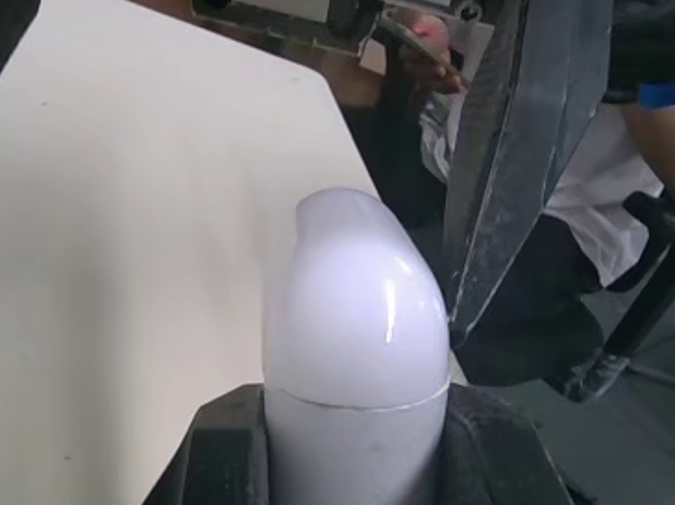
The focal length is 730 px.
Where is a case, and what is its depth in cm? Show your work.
Position in the image: (355, 363)
Opposite edges: (265, 389), (446, 389)
Size in the image = 446 - 265 = 181 px
Actual size ≈ 1.9 cm
Distance from the camera = focal length · actual size / size in the image = 730 · 1.9 / 181 = 7.7 cm
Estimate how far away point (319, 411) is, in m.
0.074
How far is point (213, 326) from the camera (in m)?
0.273
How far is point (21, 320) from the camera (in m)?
0.238
